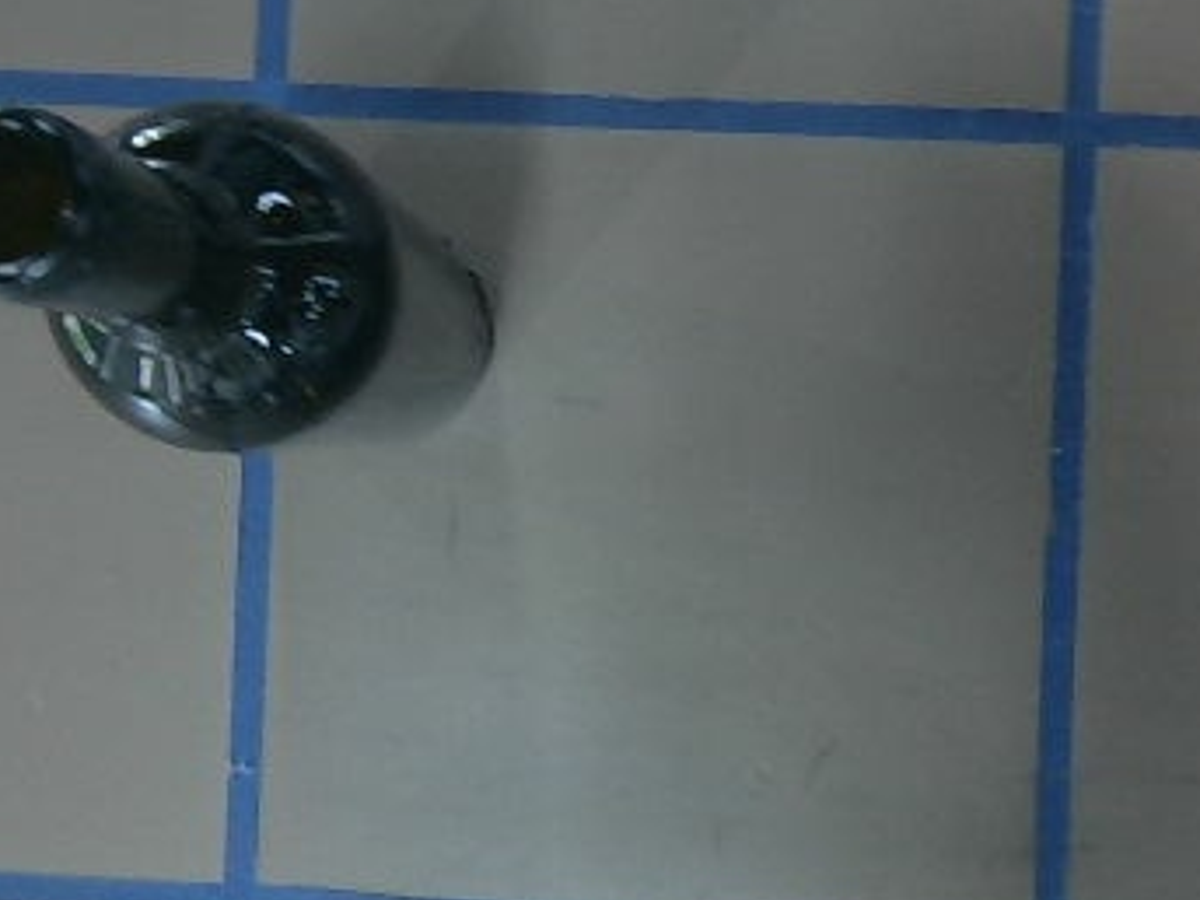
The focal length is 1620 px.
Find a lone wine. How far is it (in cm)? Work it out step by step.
Pixel: (257, 285)
Edge pixels: (88, 395), (316, 129)
Apparent size = sqrt((316 - 88)^2 + (395 - 129)^2) = 350 px
Real size: about 7.1 cm
Depth = focal length * real size / apparent size = 1620 * 7.1 / 350 = 32.9 cm
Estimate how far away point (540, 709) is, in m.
0.48
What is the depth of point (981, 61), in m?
0.48
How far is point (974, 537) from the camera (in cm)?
47.9
